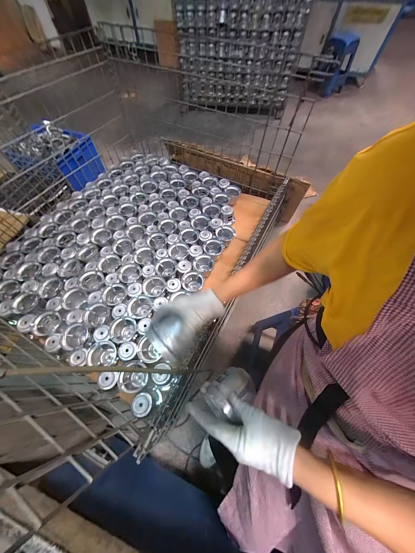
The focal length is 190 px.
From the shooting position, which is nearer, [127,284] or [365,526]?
[365,526]

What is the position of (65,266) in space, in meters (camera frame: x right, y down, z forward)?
(-0.592, -0.042, 0.772)

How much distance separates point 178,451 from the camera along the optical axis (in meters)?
0.780

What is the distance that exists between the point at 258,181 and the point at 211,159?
27.7 cm

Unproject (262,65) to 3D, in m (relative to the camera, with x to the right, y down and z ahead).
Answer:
(0.474, -1.824, 1.599)

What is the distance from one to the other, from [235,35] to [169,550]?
2.716 metres

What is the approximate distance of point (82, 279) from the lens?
716 mm

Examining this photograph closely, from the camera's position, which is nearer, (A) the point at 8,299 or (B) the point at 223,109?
(A) the point at 8,299

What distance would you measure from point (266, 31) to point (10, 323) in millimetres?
2517

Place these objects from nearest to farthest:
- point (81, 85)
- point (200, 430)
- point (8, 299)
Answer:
point (8, 299), point (200, 430), point (81, 85)

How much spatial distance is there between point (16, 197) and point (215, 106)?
1860 mm

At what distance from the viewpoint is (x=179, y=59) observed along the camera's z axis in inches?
62.16

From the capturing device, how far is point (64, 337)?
2.034 feet

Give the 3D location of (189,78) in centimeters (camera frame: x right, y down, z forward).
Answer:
(-15.9, -177.9, 166.5)

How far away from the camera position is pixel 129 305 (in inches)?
27.14

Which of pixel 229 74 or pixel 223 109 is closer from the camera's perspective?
pixel 229 74

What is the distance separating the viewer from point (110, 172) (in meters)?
1.032

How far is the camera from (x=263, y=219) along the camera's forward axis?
76.6cm

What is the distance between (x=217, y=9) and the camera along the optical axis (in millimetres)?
1323

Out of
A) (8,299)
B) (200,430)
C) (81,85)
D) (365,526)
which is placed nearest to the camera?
(365,526)

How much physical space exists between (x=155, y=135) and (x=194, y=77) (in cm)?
62.2

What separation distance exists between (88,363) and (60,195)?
3.688ft

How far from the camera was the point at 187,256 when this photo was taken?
0.818 meters
